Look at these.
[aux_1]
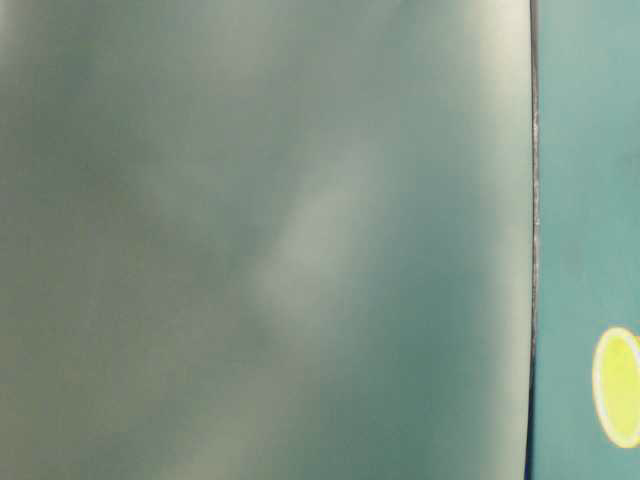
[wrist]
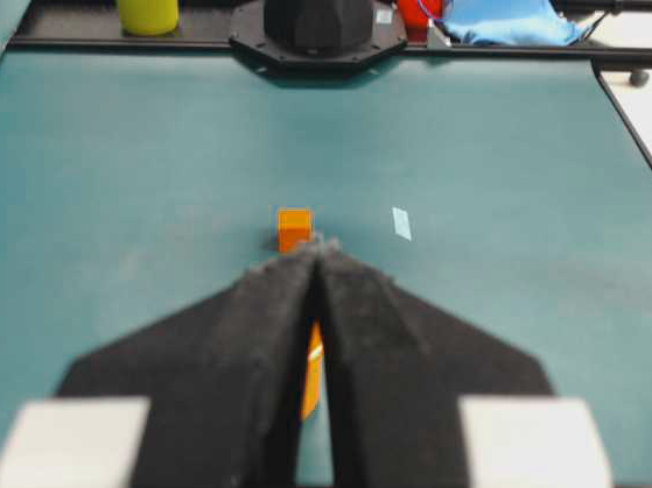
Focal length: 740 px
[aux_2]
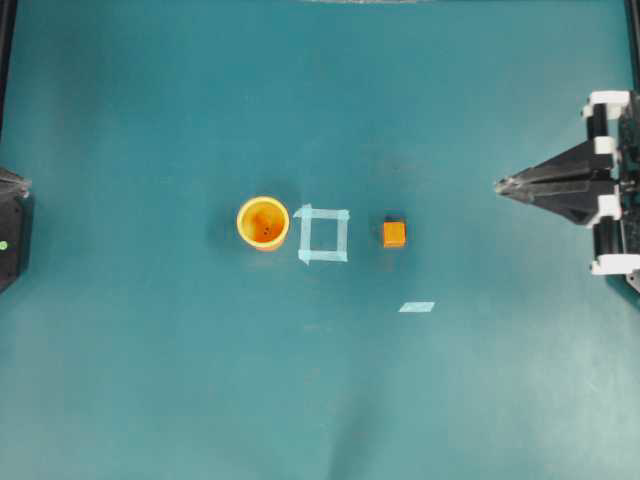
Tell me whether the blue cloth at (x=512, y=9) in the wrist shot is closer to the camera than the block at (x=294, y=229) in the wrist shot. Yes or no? No
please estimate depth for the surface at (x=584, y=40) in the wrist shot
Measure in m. Roughly 1.029 m
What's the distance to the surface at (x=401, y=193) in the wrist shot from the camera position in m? Roughly 0.669 m
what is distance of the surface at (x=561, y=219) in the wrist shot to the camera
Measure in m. Roughly 0.643 m
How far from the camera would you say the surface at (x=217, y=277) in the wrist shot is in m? Roughly 0.555 m
